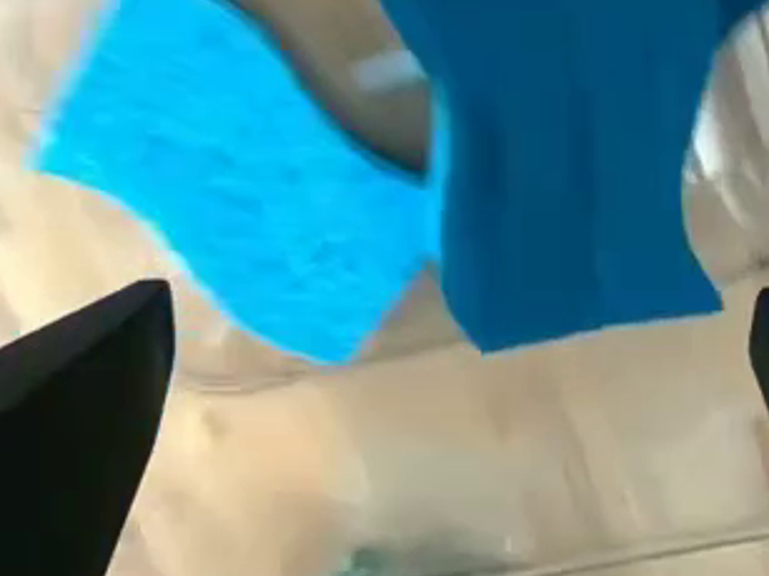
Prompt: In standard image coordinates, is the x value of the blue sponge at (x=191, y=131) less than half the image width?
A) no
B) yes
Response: B) yes

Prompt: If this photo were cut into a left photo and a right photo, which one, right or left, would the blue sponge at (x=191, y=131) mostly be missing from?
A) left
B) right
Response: B) right

